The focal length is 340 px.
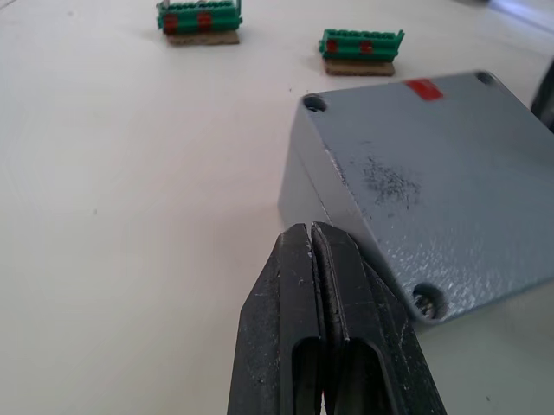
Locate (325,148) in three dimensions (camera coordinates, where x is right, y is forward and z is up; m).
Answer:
(0.013, 0.092, 0.016)

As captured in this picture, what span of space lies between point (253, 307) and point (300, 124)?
60mm

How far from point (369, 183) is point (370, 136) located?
0.017 m

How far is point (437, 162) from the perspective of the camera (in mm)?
93

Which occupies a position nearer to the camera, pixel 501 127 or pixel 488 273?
pixel 488 273

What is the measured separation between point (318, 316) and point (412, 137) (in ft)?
0.200

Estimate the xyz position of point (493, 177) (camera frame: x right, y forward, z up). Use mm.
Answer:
(58, 92, 8)

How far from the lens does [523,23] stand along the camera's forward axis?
265mm

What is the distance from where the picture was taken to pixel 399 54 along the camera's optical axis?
0.218 m

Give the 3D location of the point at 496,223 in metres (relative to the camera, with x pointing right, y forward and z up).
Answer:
(0.054, 0.083, -0.004)

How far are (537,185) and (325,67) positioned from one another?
0.136 meters

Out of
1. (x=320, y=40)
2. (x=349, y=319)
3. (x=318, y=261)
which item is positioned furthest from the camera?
(x=320, y=40)

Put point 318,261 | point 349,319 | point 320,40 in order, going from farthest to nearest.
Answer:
point 320,40, point 318,261, point 349,319

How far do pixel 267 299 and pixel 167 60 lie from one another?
0.165 meters

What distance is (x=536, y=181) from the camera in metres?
0.093

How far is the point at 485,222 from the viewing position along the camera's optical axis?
8.3 cm

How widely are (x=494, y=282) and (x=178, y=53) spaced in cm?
18.6

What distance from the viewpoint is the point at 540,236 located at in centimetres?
8.3

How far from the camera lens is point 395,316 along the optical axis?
0.217 ft

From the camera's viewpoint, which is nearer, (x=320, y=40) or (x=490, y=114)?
(x=490, y=114)

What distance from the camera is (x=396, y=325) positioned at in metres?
0.064

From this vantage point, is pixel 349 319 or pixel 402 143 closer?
pixel 349 319

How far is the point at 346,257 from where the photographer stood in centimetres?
7.7
